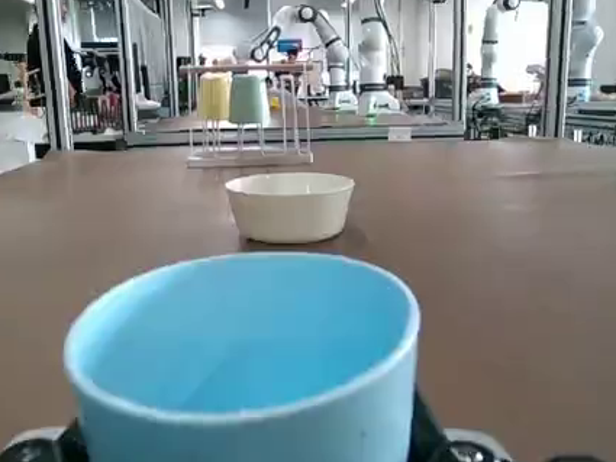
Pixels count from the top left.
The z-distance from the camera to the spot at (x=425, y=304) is 35.2 centimeters.
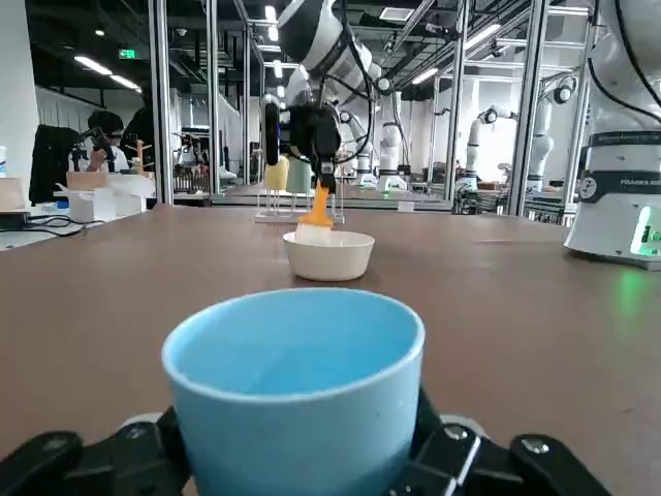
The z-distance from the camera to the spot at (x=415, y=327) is 11.3 centimeters.
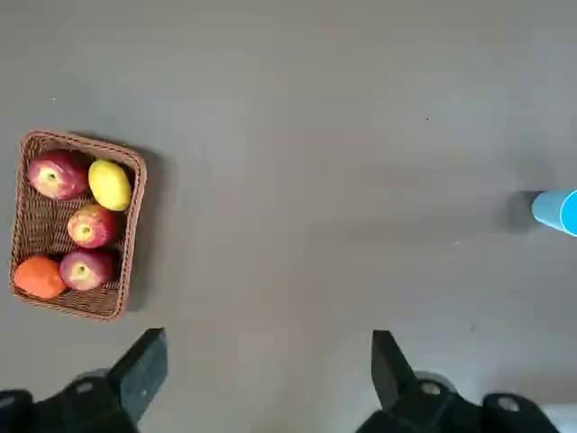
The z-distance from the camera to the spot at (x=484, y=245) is 63.1 centimeters.
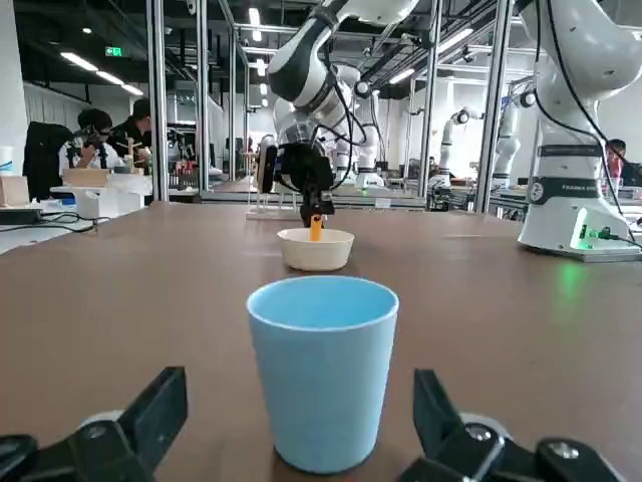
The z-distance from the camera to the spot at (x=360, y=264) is 62.4 centimeters.
